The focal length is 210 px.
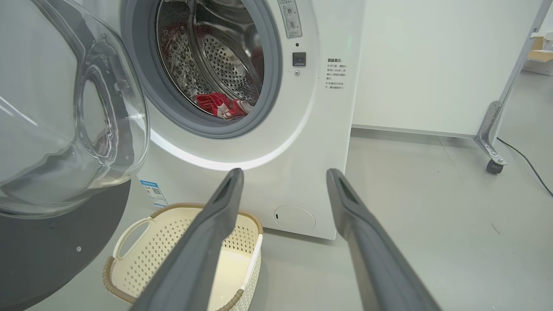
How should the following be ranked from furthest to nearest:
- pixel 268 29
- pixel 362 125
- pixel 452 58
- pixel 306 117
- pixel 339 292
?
pixel 362 125
pixel 452 58
pixel 339 292
pixel 306 117
pixel 268 29

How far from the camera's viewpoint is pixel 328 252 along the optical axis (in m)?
0.528

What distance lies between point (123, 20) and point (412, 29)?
0.786 metres

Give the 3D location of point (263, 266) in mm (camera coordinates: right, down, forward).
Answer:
(-31, 231, 508)

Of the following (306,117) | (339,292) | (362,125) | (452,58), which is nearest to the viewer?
(306,117)

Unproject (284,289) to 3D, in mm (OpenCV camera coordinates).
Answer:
(18, 261, 463)

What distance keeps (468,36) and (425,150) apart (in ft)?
1.349

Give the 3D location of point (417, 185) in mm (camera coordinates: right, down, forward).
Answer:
(478, 48, 709)

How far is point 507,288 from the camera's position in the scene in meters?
0.432

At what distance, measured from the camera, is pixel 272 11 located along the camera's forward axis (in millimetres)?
291

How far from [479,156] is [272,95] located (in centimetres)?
94.3

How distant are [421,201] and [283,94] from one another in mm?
573

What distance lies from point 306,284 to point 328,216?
0.159 metres

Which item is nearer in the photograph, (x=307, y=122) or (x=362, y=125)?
(x=307, y=122)

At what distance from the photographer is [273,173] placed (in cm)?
44.1

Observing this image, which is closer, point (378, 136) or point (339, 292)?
point (339, 292)

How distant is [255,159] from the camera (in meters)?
0.450

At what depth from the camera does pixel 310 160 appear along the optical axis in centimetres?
40.0

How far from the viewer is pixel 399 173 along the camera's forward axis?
30.09 inches

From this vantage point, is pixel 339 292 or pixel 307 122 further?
pixel 339 292

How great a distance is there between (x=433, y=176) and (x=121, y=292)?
3.030 ft

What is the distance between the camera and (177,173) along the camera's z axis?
1.697 feet

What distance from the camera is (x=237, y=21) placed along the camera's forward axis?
0.603 m
